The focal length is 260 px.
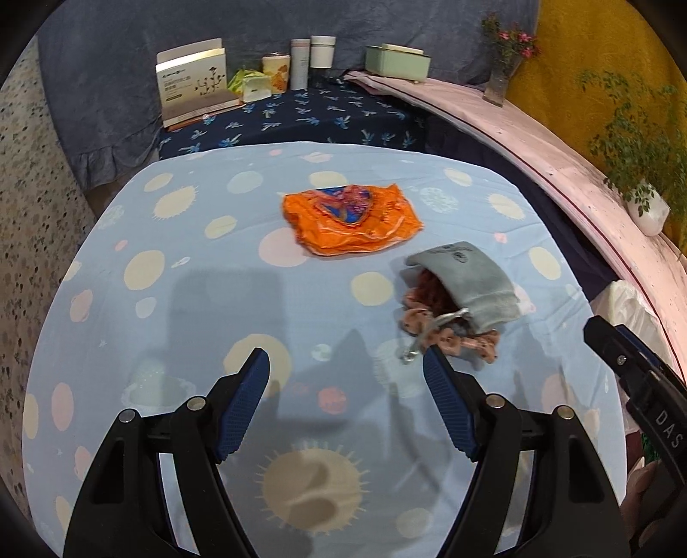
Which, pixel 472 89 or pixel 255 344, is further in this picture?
pixel 472 89

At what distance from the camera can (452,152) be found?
681 mm

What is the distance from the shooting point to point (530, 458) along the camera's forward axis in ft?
0.43

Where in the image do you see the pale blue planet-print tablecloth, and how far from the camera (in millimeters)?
(180, 309), 187 millimeters

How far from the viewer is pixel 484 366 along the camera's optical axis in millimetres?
179

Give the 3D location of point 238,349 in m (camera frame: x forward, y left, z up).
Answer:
(0.173, 0.075, -0.051)

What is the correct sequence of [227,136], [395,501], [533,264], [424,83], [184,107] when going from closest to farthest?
1. [395,501]
2. [533,264]
3. [227,136]
4. [184,107]
5. [424,83]

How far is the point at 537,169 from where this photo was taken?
38.1 centimetres

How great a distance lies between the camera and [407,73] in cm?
65.8

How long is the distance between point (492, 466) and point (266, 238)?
0.24 metres

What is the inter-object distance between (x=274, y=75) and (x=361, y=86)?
303mm

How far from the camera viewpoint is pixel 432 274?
201mm

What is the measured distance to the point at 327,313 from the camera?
0.649ft

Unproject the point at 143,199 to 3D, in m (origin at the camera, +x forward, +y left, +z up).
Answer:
(0.278, 0.279, 0.110)

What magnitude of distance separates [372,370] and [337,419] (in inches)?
1.65

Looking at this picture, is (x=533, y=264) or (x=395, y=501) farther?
(x=533, y=264)

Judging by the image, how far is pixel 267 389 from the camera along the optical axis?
0.522 ft

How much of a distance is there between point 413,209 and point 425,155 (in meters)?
0.16
